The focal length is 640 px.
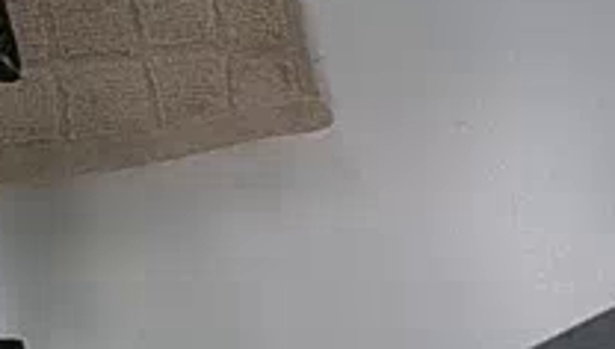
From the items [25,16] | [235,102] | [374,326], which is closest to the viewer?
[25,16]

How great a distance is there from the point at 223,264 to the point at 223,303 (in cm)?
1.4

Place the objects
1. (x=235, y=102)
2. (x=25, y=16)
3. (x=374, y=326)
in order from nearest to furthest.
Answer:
(x=25, y=16), (x=235, y=102), (x=374, y=326)

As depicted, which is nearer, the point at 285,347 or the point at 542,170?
the point at 285,347

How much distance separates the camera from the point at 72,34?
0.200 metres

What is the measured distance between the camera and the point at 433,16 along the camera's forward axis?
0.268 meters

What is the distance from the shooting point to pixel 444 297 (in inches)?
10.10

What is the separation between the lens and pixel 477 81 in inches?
10.68

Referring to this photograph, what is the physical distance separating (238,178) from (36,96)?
7.6cm

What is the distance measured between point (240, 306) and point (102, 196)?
0.207ft

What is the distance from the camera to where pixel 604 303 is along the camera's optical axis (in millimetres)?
280

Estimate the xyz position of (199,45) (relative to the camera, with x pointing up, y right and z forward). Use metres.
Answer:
(0.044, -0.037, 0.220)

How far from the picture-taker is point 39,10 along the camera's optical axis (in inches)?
7.72

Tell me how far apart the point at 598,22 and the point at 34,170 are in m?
0.243

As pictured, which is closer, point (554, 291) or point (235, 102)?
point (235, 102)

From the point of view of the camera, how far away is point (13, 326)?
8.09 inches

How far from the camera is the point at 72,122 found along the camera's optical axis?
0.198 meters

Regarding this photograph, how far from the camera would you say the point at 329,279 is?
0.796 ft

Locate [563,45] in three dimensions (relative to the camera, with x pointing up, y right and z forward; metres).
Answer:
(0.055, 0.109, 0.286)

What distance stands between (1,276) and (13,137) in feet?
0.164

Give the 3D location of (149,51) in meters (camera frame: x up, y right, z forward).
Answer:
(0.041, -0.053, 0.212)

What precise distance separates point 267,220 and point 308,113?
4.2cm

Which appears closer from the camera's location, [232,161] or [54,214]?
[54,214]
